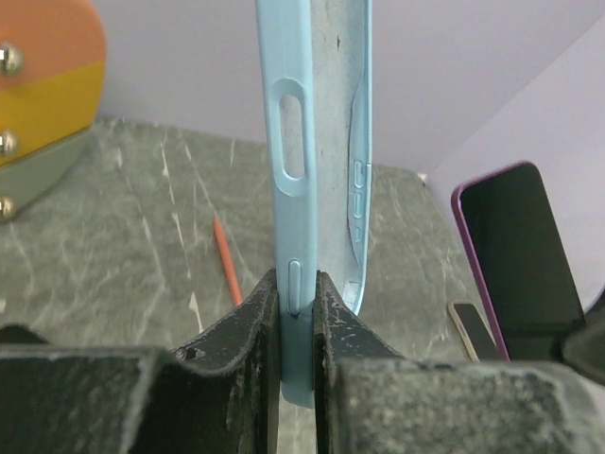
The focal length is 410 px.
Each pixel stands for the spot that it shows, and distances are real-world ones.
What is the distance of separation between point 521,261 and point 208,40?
17.98 inches

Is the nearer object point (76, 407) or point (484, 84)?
point (76, 407)

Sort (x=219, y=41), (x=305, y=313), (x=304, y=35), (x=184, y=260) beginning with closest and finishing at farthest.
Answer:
(x=304, y=35), (x=305, y=313), (x=184, y=260), (x=219, y=41)

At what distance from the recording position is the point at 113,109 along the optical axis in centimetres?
56.4

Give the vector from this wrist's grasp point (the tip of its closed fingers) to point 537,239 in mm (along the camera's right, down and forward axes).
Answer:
(151, -10, 106)

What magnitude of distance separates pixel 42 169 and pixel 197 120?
27.5 cm

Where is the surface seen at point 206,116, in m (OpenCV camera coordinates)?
(-0.146, -0.168, 0.630)

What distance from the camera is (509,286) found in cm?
25.1

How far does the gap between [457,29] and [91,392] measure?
73.8 centimetres

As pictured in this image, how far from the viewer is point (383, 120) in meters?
0.771

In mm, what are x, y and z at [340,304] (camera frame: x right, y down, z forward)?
(10, 20, 107)

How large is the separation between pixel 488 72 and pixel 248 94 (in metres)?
0.456

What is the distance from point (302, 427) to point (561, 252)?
0.330m

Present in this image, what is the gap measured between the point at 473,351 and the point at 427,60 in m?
0.495

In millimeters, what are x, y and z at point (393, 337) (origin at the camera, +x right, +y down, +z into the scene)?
(137, 165, 605)

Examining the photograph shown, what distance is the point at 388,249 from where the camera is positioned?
2.380 feet

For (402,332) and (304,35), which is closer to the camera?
(304,35)

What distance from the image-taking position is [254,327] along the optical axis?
0.092 metres

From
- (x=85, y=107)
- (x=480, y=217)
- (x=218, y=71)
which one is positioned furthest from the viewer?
(x=218, y=71)

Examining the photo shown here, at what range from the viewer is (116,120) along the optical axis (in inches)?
22.39

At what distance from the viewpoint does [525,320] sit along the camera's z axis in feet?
0.835

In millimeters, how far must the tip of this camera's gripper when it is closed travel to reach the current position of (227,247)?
395

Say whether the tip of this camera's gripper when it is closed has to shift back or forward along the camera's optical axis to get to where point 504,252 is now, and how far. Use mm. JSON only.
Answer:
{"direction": "forward", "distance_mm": 101}

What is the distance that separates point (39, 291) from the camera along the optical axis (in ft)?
1.296

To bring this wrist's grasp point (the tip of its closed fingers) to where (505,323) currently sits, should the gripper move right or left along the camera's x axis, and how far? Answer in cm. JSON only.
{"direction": "right", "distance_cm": 12.8}

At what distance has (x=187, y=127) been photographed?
0.634 metres

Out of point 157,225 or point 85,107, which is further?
point 157,225
